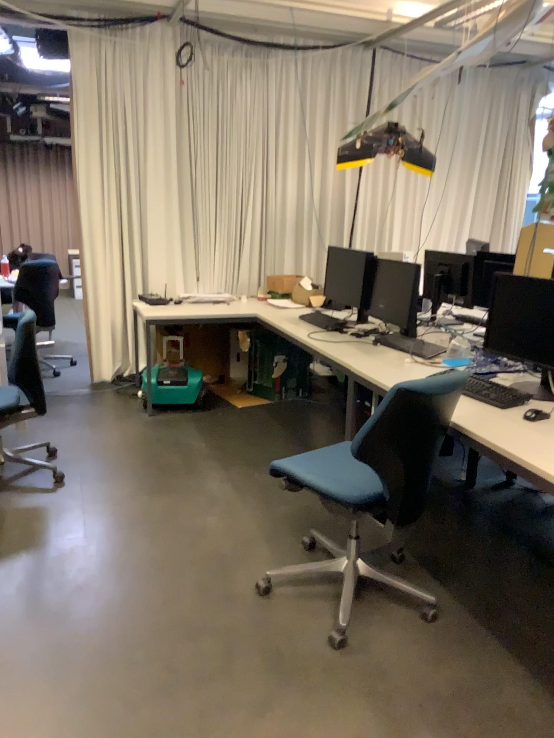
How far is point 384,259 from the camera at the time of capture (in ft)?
12.4

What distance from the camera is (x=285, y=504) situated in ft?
10.3

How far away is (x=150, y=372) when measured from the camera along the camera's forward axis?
4.56 m

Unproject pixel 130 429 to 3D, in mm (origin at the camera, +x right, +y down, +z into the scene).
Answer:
(-990, 419, 4074)

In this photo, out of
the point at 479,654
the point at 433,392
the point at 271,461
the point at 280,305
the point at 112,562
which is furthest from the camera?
the point at 280,305

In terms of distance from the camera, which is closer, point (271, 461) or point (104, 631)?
point (104, 631)

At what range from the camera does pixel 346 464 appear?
96.4 inches

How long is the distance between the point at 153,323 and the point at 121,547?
93.0 inches

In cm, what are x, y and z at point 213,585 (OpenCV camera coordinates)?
(-26, 87, 242)

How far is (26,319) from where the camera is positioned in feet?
10.3

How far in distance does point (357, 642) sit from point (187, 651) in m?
0.59

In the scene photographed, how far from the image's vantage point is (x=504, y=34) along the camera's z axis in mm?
3592

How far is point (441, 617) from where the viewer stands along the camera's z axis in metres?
2.28

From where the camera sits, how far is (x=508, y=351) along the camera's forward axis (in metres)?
2.69

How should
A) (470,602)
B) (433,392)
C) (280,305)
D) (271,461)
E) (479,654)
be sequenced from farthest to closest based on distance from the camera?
(280,305) → (271,461) → (470,602) → (479,654) → (433,392)

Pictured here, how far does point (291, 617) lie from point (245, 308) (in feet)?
8.77

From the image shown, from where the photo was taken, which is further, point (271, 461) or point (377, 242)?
point (377, 242)

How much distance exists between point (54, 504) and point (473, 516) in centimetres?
208

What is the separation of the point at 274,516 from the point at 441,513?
2.76 feet

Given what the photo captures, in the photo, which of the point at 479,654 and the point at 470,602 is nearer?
the point at 479,654

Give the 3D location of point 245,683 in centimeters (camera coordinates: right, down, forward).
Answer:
(-10, 100, 192)

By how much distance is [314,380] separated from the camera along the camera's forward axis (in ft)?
15.6

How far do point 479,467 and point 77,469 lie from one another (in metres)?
2.27
